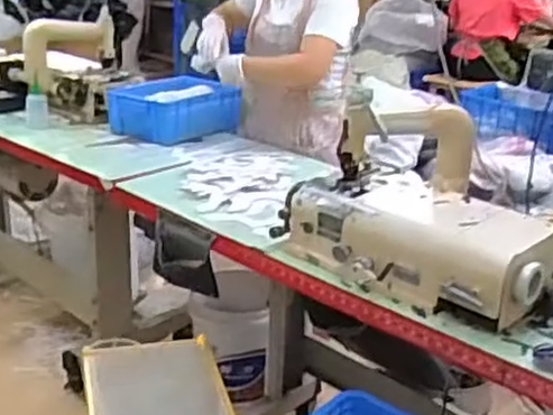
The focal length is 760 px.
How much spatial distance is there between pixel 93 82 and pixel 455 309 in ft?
4.44

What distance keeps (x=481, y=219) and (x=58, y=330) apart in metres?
1.63

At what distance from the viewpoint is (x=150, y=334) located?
2.31 meters

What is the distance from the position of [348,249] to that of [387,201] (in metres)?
0.12

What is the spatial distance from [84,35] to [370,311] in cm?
132.1

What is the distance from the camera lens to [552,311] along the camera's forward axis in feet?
4.09

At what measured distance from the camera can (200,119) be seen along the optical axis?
2.03 metres

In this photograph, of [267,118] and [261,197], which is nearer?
[261,197]

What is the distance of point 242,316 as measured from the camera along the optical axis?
2112 mm

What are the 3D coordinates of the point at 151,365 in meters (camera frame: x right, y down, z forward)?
(-0.239, 0.302, 1.455)

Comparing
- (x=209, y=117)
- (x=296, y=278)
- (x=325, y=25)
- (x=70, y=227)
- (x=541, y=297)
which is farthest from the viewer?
(x=70, y=227)

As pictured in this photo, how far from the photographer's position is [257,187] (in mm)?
1686

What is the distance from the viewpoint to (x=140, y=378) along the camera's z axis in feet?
4.77

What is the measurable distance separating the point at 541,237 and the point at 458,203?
6.31 inches

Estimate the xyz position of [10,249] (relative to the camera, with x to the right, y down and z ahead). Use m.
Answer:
(-0.878, 0.139, 2.515)

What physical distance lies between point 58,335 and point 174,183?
3.272 feet

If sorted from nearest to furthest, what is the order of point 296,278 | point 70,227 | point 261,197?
point 296,278 → point 261,197 → point 70,227

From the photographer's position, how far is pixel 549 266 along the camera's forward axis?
49.26 inches

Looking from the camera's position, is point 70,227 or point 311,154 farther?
point 70,227

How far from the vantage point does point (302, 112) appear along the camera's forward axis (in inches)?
76.06

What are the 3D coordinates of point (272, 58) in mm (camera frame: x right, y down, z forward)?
(-11, -373, 1899)

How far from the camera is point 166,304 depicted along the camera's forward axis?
255.9 cm

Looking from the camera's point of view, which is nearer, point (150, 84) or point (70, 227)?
point (150, 84)
